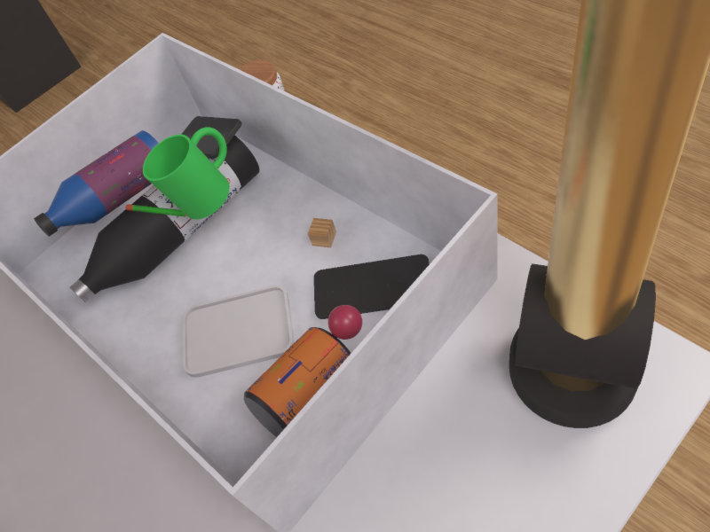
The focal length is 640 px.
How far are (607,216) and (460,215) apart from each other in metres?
0.290

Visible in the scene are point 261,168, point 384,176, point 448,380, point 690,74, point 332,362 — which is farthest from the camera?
point 261,168

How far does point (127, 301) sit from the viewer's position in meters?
0.907

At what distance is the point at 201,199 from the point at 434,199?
0.296m

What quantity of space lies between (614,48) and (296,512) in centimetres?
53.8

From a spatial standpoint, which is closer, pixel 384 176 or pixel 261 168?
pixel 384 176

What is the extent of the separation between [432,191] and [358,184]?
154 mm

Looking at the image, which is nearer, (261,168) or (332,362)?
(332,362)

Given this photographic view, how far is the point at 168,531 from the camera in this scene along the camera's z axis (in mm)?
715

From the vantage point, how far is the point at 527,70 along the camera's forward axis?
220.5cm

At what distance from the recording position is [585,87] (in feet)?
1.365

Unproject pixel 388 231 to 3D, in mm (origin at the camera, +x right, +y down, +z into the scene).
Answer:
(47, -48, 892)

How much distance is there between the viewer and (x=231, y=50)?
2580 millimetres

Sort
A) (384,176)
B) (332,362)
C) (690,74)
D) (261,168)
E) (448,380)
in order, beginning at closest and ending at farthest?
(690,74)
(332,362)
(448,380)
(384,176)
(261,168)

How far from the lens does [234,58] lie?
2.546 m

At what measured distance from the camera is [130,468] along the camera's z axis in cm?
76.5

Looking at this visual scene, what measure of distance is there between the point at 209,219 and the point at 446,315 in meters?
0.418

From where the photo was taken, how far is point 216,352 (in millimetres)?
829

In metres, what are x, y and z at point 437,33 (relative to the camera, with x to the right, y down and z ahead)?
(0.309, -0.878, 2.408)

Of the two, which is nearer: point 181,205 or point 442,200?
point 442,200

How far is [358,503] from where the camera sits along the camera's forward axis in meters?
0.695

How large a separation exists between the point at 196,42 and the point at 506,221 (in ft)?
5.174

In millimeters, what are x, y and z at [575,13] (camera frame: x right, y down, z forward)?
(804, -920, 2328)
